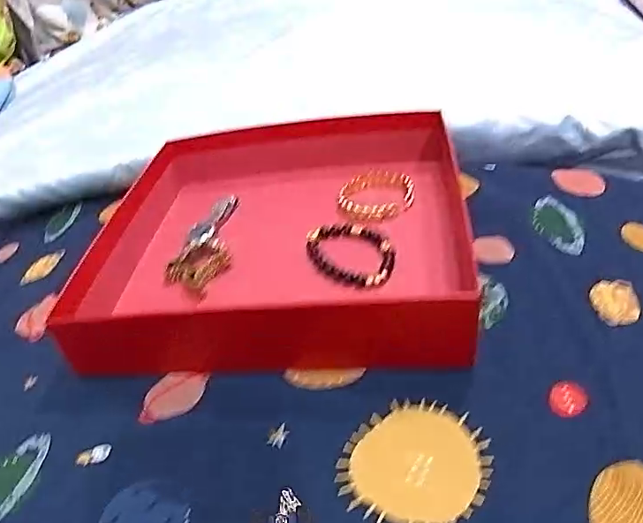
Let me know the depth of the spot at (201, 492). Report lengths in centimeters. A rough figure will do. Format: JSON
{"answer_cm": 24}
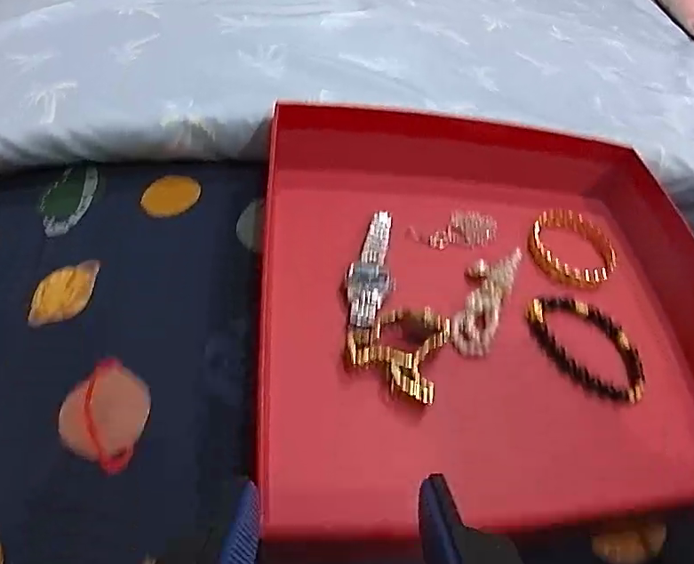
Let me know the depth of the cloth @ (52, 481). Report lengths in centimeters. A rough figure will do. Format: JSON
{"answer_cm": 19}
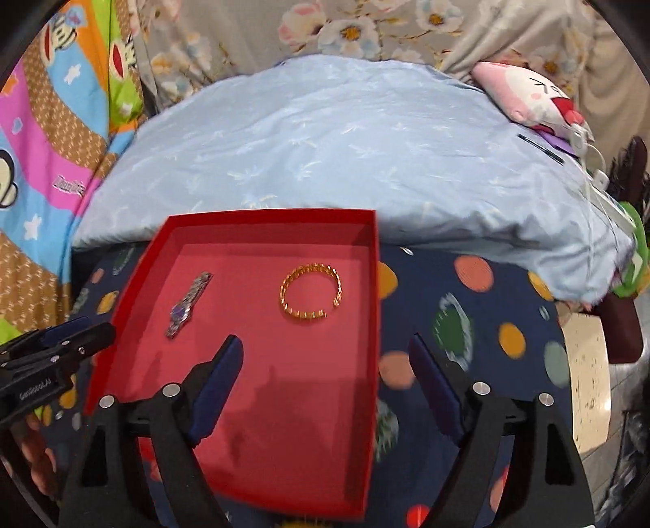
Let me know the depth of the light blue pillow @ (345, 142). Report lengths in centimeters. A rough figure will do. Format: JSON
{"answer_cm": 34}
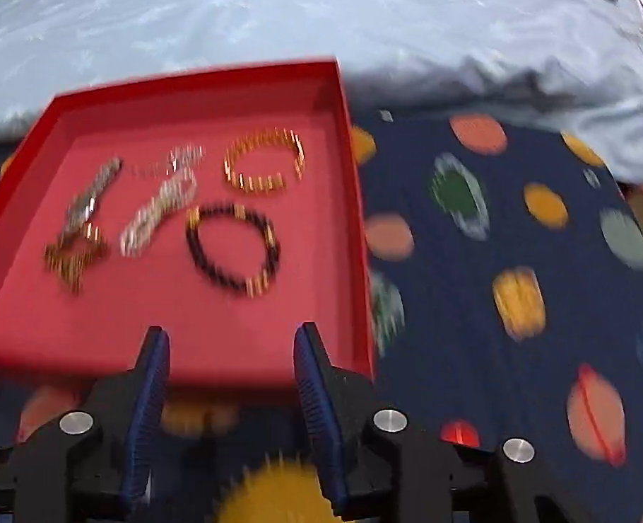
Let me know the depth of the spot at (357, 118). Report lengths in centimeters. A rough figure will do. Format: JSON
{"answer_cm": 34}
